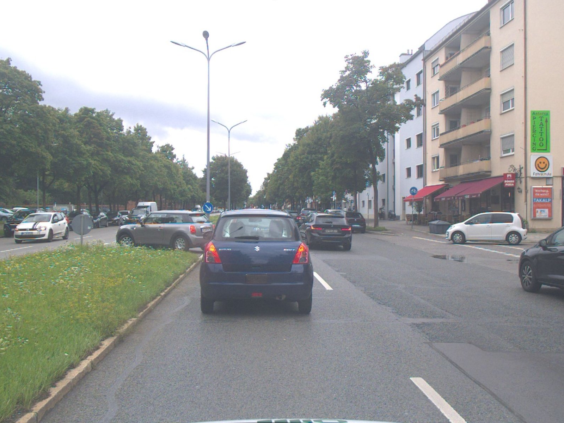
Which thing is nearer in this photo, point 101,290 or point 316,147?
point 101,290

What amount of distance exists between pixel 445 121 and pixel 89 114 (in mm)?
33567

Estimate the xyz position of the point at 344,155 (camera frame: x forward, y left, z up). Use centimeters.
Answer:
(4150, -454, 390)

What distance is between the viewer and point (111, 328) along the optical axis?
6373 mm

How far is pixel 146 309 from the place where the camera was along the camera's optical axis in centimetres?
806

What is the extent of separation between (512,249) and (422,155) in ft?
107

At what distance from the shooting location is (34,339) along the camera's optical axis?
5.30 meters

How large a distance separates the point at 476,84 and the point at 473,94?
2.85ft

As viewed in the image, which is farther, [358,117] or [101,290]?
[358,117]

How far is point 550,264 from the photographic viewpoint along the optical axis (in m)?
10.9

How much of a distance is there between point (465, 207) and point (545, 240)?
34.4m

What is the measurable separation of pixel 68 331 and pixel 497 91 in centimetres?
3804

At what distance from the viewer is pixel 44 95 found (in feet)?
126

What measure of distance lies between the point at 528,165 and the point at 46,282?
31.8 meters

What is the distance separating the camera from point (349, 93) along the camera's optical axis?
38764 millimetres

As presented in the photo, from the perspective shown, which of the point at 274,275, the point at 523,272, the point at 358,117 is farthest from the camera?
the point at 358,117

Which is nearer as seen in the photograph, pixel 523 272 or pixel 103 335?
pixel 103 335

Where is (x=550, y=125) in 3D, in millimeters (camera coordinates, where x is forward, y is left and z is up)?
(34541, -16135, 4923)

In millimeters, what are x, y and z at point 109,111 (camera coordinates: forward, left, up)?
(62405, 19089, 10454)

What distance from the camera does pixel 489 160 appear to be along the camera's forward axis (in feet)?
130

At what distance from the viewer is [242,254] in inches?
317

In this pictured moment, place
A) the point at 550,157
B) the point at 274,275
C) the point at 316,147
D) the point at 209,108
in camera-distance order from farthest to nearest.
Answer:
the point at 316,147 → the point at 550,157 → the point at 209,108 → the point at 274,275

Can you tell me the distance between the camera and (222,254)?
810 centimetres
